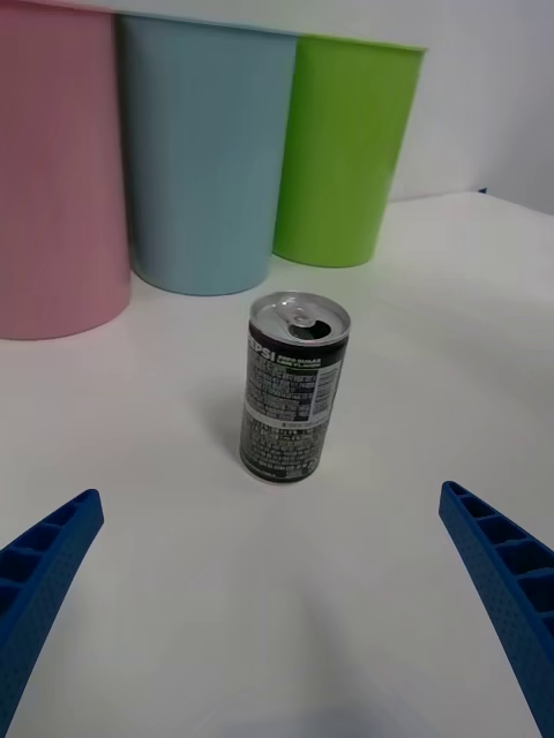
Question: From the image, estimate how long the can really is. Measure in cm.
Answer: 11.1

Question: narrower than 2.2 cm, the can?
Answer: No

Question: Check which of the can and the light blue bin is farther from the camera.
Answer: light blue bin

Question: I need the actual distance from the can at (291, 386) to the light blue bin at (203, 160), not the on-screen one. Measure in cm.
Answer: 24.8

